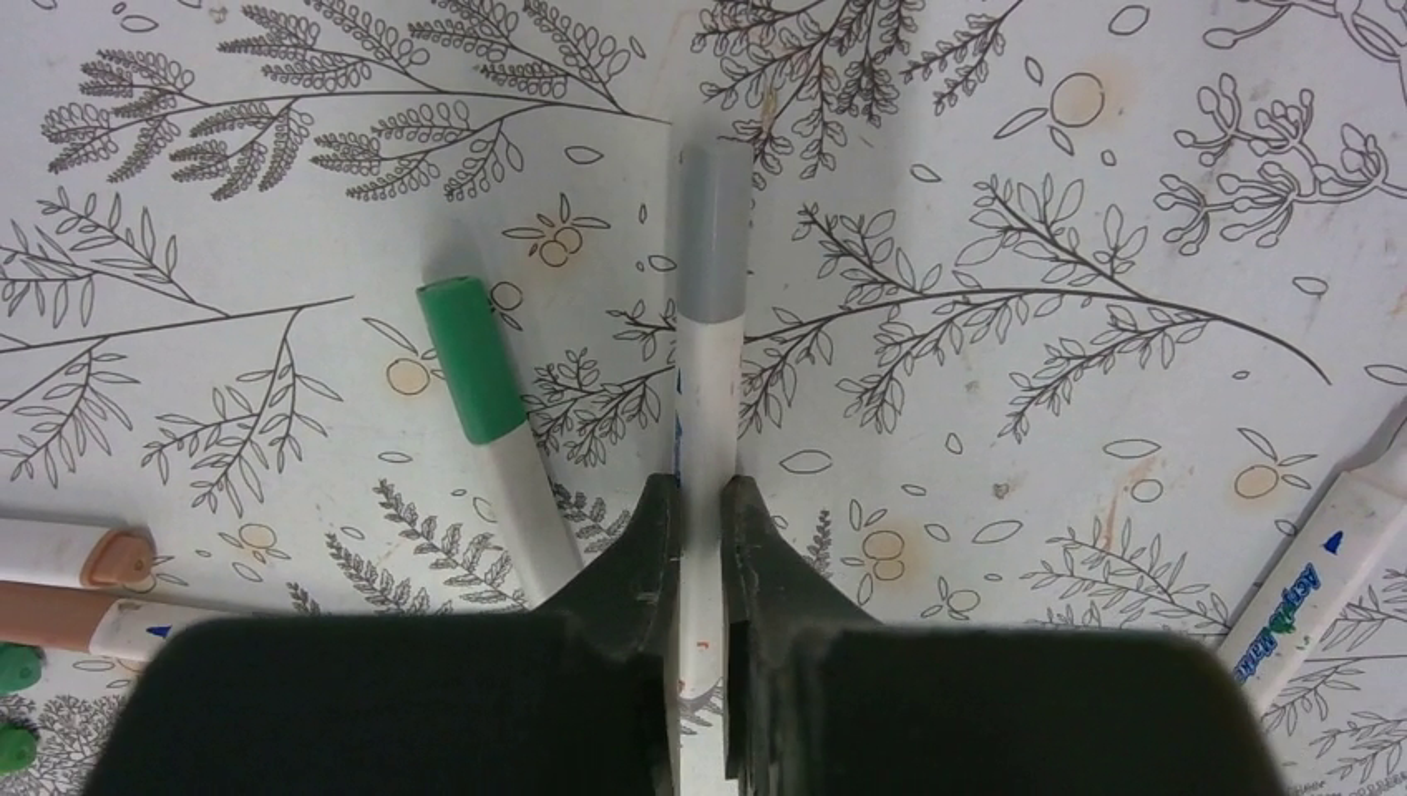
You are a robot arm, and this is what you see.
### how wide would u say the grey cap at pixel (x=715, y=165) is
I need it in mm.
About 12mm.

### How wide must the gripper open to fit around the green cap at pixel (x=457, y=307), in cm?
I'd estimate 1.2cm.

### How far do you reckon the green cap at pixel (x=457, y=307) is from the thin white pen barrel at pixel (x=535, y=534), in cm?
About 5.0cm.

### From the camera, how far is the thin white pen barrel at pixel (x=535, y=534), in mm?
Its depth is about 151mm.

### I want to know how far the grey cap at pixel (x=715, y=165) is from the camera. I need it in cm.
Roughly 12.2cm from the viewpoint.

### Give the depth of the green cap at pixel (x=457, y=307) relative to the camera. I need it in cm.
The camera is 13.2cm from the green cap at pixel (x=457, y=307).

